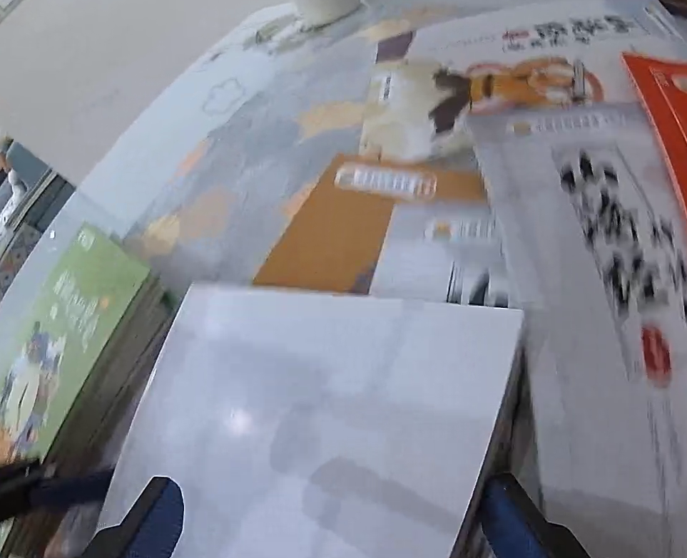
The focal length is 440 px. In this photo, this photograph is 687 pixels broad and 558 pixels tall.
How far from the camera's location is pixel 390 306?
0.15m

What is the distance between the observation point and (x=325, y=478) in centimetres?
12.4

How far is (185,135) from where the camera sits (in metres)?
0.43

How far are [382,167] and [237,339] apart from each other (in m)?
0.11

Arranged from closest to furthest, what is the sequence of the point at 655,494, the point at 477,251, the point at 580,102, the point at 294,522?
the point at 655,494 → the point at 294,522 → the point at 477,251 → the point at 580,102

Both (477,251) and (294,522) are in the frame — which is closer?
(294,522)

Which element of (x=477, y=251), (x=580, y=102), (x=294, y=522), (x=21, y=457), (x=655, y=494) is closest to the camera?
(x=655, y=494)

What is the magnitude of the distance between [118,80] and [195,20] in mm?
332

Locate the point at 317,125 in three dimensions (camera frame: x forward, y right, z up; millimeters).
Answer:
(276, -16, 102)

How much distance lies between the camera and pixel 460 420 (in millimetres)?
113

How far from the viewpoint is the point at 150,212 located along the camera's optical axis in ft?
1.10

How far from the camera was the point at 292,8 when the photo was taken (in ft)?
1.82

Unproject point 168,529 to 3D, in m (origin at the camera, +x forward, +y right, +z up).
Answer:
(0.089, -0.044, -0.060)

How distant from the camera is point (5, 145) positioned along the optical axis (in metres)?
1.41

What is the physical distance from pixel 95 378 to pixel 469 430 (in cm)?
20.2

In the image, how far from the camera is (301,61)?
382 millimetres

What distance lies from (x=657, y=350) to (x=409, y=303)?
0.08 meters

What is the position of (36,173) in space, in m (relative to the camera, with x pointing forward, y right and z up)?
(1.421, -1.201, 0.490)

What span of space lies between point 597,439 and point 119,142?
2.296 feet

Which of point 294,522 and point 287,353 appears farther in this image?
point 287,353

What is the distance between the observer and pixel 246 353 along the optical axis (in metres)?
0.17

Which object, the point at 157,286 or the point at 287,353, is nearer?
the point at 287,353

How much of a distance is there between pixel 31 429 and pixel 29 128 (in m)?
1.37
